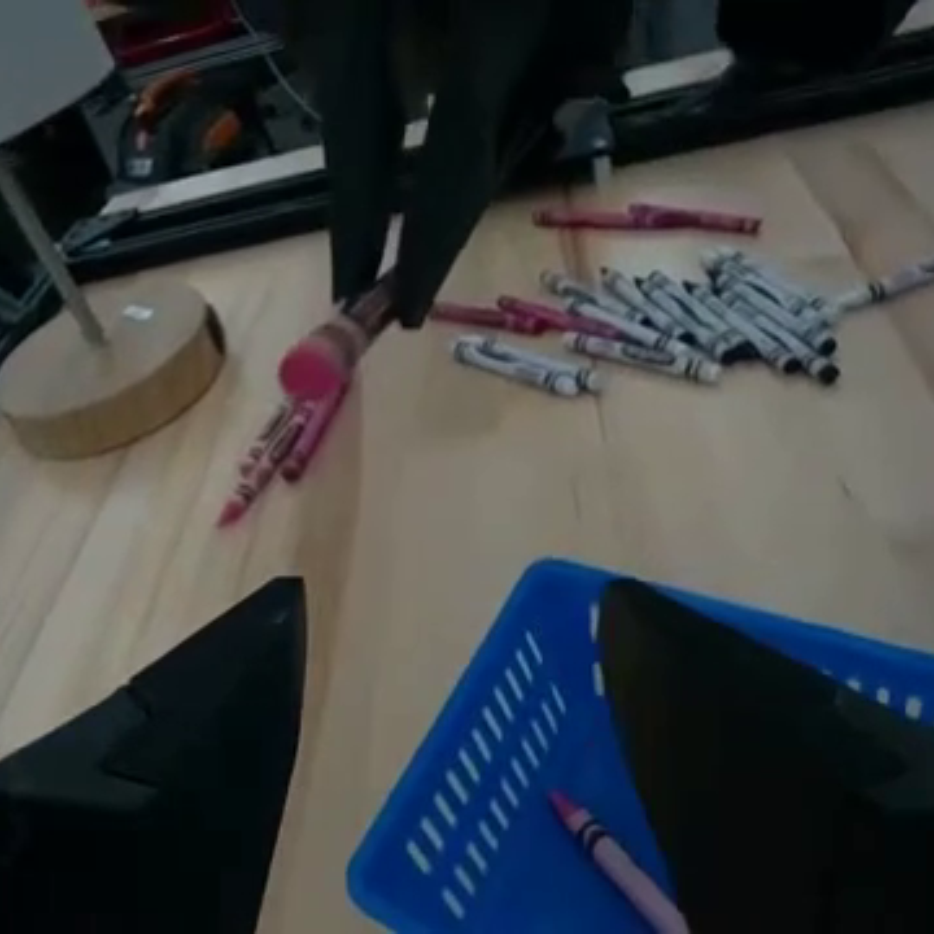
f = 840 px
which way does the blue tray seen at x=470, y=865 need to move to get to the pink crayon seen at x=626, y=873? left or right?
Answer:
Right
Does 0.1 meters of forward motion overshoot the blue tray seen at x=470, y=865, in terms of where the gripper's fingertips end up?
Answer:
Yes
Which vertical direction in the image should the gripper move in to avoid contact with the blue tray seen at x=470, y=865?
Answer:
Up
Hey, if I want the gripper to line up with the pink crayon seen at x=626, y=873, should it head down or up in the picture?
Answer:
Down
